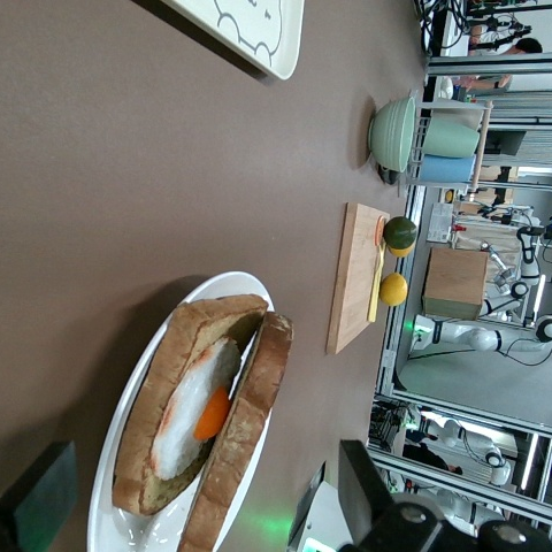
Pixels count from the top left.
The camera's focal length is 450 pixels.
- Relative to my gripper, is the plate at 115,529 on the left or the right? Use a full sentence.
- To bring the tool in line with the plate at 115,529, nudge it left.
- please estimate depth for the egg slice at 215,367
Use a full sentence.
- The image puts the egg slice at a depth of 0.255 m.
- In the wrist camera, up or down from the end effector centerline, how far is the plate at 115,529? Use a full sentence.
- According to the wrist camera, the plate at 115,529 sits relative to the claw's center line at 0.082 m down.
- up or down, gripper frame, gripper line to the egg slice, how far
Use a full sentence.
- In the wrist view, the vertical jog that puts the tool tip in line with the egg slice is 0.005 m up.
- If the gripper moves 0.2 m in the direction it points, is it still short of the plate at 115,529, or not?
- no
